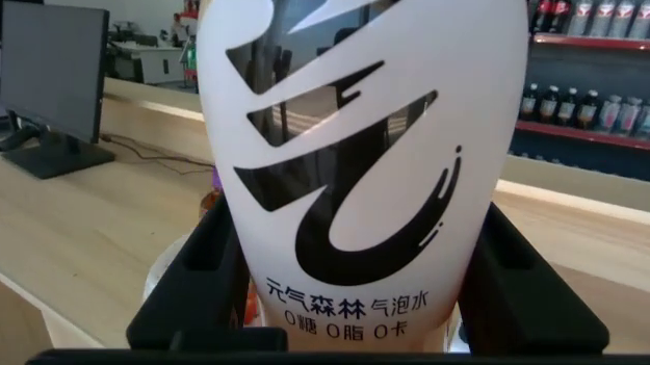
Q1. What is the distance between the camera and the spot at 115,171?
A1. 79.0 cm.

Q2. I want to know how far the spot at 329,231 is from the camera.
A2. 6.8 cm.

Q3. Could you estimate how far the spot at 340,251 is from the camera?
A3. 7.0 cm.

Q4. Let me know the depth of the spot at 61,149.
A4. 89.6 cm.

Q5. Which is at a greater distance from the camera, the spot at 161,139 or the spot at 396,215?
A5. The spot at 161,139.

